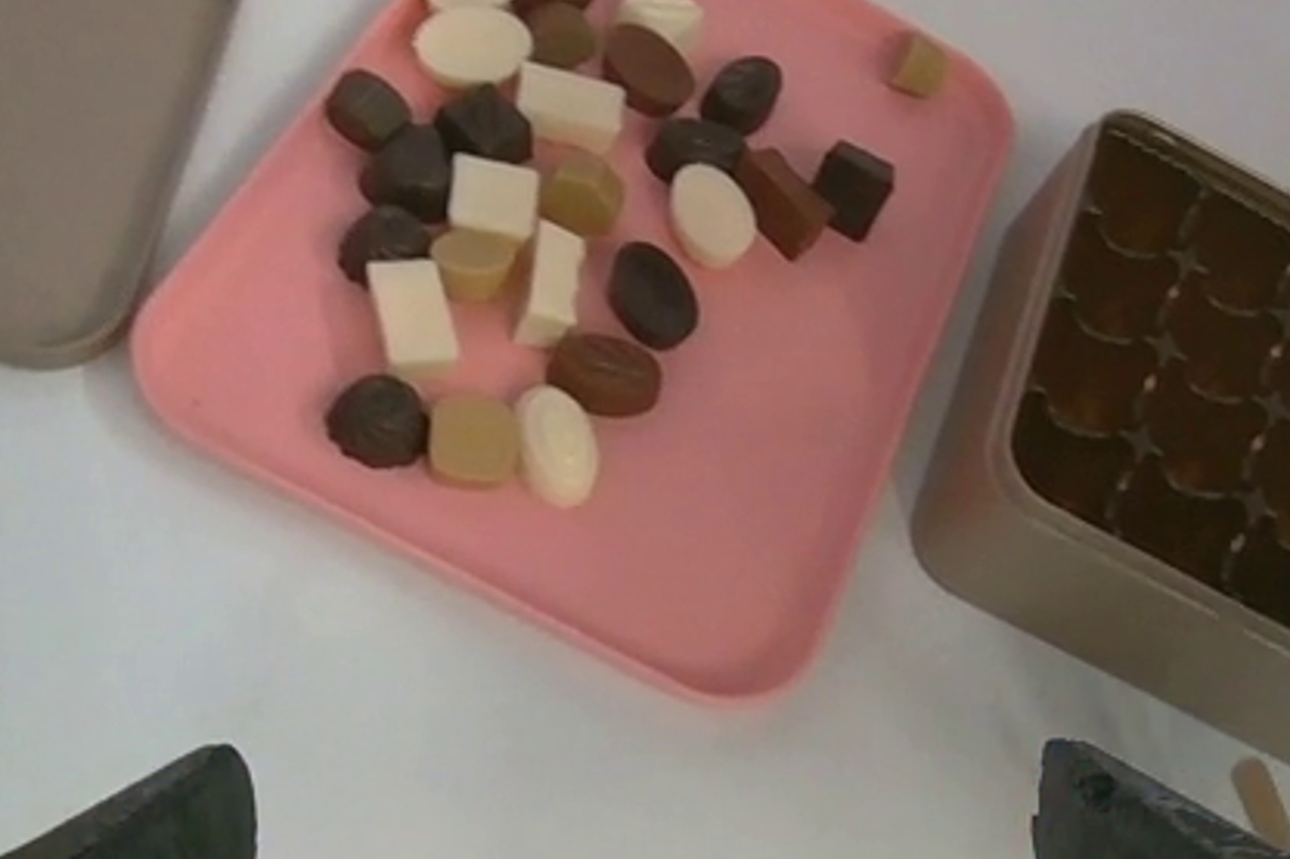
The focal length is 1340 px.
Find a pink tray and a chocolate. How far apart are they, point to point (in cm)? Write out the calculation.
Pink tray: at (680, 575), depth ≈ 40.9 cm
Chocolate: at (652, 293), depth ≈ 42.5 cm
Offset across the image ≈ 9.1 cm
Depth offset = 42.5 − 40.9 = 1.6 cm
Total distance = √(offset across the image² + depth offset²) = √(9.1² + 1.6²) = 9.2 cm
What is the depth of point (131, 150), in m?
0.41
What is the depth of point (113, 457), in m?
0.37
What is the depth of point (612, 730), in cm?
38.5
